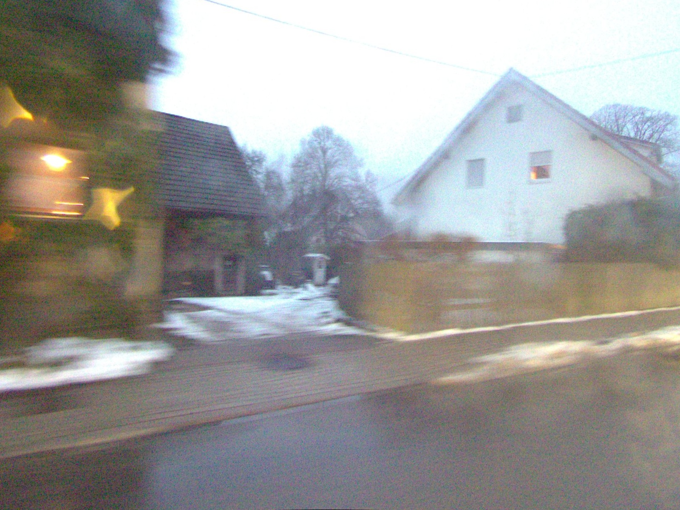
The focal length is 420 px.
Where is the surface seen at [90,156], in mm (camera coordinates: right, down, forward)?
(-3695, -1399, 6120)

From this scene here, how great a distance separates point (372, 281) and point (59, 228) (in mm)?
5257

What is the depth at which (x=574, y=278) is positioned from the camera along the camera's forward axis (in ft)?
32.0

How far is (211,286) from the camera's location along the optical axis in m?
19.2

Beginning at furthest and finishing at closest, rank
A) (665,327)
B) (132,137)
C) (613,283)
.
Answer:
(613,283) > (665,327) > (132,137)

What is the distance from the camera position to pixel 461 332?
24.9 ft

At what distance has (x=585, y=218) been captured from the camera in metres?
12.6

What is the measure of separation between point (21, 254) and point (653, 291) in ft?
47.6

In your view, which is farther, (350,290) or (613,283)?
(613,283)

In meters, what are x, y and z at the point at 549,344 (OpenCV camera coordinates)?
(3.24, 1.32, 6.55)

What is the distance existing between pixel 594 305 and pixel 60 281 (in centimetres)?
1107

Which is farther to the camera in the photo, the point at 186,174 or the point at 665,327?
the point at 186,174

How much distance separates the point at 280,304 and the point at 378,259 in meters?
6.89

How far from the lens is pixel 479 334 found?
732 cm

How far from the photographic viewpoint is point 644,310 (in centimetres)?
1124

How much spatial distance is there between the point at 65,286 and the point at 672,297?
596 inches

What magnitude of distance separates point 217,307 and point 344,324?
6.09 meters

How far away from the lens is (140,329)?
652cm

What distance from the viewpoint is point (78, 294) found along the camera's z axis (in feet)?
19.3

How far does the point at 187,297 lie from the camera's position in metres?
16.7

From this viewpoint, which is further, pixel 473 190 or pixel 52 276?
pixel 473 190

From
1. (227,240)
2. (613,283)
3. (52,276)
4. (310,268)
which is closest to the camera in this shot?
(52,276)

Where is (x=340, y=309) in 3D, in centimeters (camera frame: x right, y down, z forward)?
(0, 124, 992)
